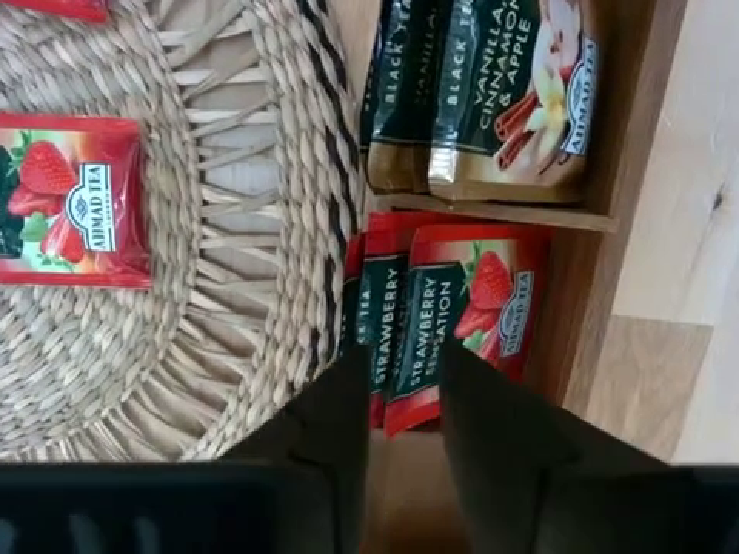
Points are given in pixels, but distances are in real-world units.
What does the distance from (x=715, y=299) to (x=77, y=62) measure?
262 mm

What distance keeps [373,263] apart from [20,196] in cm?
14.7

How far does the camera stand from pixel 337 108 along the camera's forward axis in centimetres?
18.4

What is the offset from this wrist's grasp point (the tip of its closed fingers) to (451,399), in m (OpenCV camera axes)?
(0.006, 0.002, -0.020)

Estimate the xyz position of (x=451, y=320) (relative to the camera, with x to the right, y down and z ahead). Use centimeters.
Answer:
(2.5, 1.3, 15.3)

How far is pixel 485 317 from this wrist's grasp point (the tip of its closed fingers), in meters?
0.061

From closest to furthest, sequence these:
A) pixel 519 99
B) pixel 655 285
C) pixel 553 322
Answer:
pixel 519 99 → pixel 553 322 → pixel 655 285

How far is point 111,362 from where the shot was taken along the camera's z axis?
0.211m

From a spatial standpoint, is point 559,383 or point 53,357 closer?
point 559,383

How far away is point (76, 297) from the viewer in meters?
0.205

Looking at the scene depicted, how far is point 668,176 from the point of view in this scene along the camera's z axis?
0.189m

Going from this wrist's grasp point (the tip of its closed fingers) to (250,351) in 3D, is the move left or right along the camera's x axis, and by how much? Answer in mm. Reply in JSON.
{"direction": "left", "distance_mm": 58}

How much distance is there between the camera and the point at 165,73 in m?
0.181

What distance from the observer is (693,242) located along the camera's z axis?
195 mm

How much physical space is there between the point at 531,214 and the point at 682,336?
0.359 ft

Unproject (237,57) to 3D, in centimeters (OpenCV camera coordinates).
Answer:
(-4.8, -7.9, 17.9)

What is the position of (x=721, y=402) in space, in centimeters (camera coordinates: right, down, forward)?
(14.9, 5.3, 21.1)

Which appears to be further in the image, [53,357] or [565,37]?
[53,357]

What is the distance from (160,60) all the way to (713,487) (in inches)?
7.87

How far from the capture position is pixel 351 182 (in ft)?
0.620

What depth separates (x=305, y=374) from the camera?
209 millimetres

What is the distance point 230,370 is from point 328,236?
7.2 cm

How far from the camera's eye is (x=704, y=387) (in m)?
0.209

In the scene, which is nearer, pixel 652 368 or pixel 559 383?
pixel 559 383

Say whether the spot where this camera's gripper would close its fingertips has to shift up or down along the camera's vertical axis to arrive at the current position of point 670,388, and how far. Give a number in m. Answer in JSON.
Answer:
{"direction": "down", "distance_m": 0.027}

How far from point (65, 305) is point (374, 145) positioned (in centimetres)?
15.9

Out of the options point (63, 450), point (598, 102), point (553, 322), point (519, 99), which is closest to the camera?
point (519, 99)
